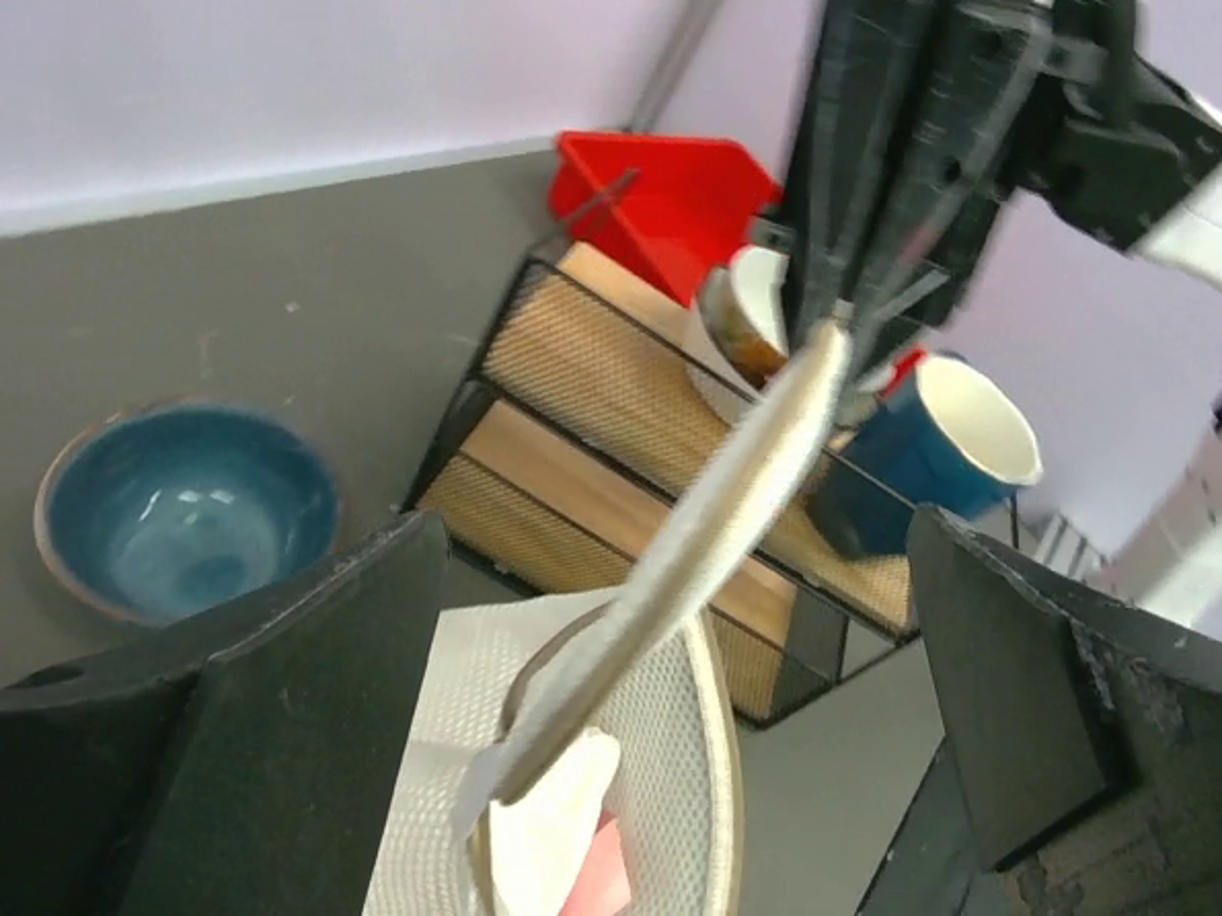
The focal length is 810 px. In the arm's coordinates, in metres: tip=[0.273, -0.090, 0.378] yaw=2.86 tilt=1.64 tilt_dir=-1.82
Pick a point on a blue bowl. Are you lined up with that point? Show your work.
Blue bowl: at (179, 506)
Spot straight below the gripper: below the picture
Offset right in the picture ~ -0.158 m
Offset up in the picture ~ 0.198 m
Picture right, in the arm's axes = (cos(yaw), sin(yaw)) = (cos(2.86), sin(2.86)) = (-0.961, 0.278)
Picture up, in the arm's axes = (-sin(yaw), cos(yaw)) = (-0.278, -0.961)
Move = offset right * picture right + offset up * picture up = -0.158 * (-0.961, 0.278) + 0.198 * (-0.278, -0.961) = (0.097, -0.234) m
New position = tip + move = (0.273, -0.090) + (0.097, -0.234) = (0.370, -0.324) m
Length of the move = sqrt(0.097**2 + (-0.234)**2) = 0.253 m
Lined up (within 0.02 m)? 0.253 >= 0.02, so no
